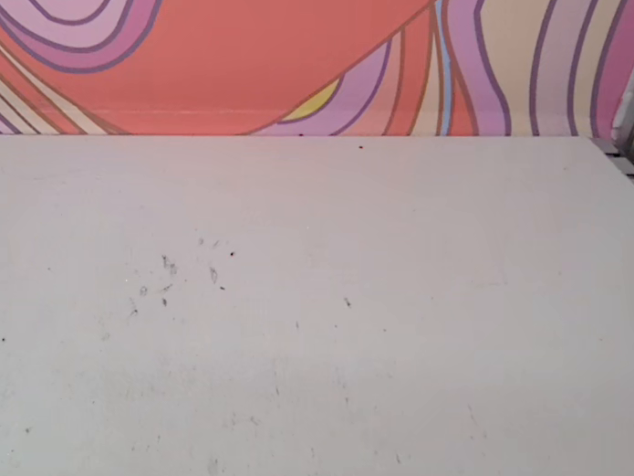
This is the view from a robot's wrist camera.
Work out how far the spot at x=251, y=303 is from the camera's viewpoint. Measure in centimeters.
32.8 cm

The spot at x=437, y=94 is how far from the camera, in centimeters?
51.8 cm

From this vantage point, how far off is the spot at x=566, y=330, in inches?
13.4 in

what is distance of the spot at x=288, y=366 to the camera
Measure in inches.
11.7 in

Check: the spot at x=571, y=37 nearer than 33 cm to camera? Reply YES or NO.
NO

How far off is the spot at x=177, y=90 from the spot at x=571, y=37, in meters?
0.299 m

